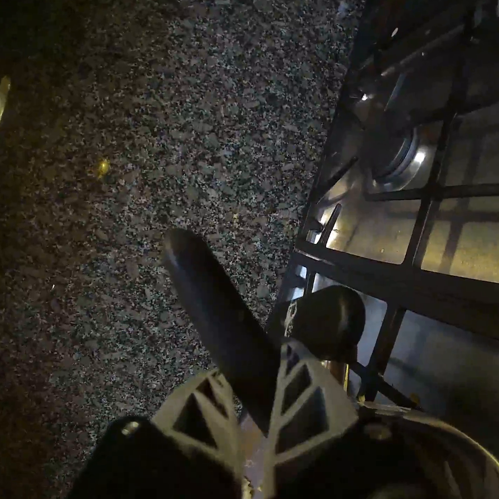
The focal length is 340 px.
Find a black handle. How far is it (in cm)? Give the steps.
Pixel: (241, 348)
Edge pixels: (202, 342), (250, 311)
Size in the image = √((250 - 202)² + (342 - 311)²) = 57 px
Physical size ≈ 1.9 cm
Depth = focal length × physical size / size in the image = 340 × 1.9 / 57 = 11.3 cm
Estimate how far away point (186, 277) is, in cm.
11.7
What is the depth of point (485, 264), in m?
0.24
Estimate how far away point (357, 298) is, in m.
0.16
